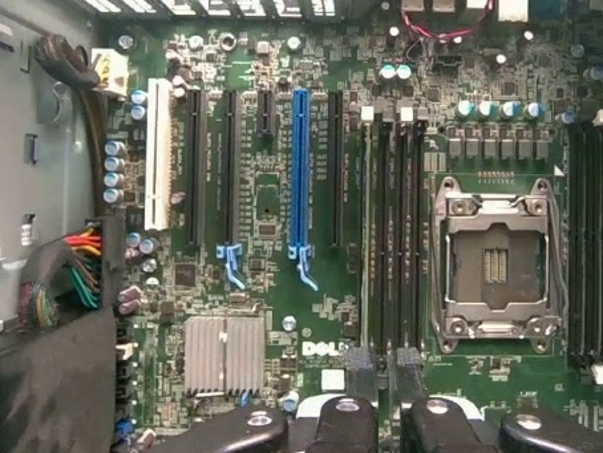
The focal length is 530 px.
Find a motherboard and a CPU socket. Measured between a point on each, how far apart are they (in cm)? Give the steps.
Motherboard: at (335, 189), depth ≈ 30.7 cm
CPU socket: at (497, 283), depth ≈ 30.8 cm
Offset in the image plane ≈ 11.0 cm
Depth offset = 30.8 - 30.7 = 0.1 cm
Straight-line distance = sqrt(offset in the image plane^2 + depth offset^2) = sqrt(11.0^2 + 0.1^2) = 11.0 cm
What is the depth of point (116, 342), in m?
0.282
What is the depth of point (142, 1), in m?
0.284
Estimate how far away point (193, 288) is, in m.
0.307
